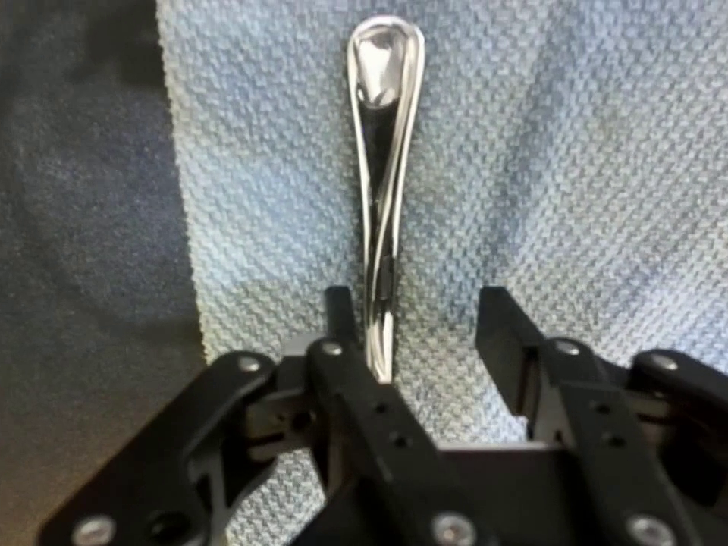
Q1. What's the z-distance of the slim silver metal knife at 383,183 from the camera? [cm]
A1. about 17.4 centimetres

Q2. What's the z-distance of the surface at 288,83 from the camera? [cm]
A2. about 16.5 centimetres

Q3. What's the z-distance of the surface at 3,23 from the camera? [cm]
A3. about 16.1 centimetres

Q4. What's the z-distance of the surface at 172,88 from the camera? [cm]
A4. about 16.1 centimetres

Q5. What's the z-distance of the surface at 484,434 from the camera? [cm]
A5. about 20.1 centimetres

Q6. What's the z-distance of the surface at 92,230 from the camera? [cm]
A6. about 17.7 centimetres

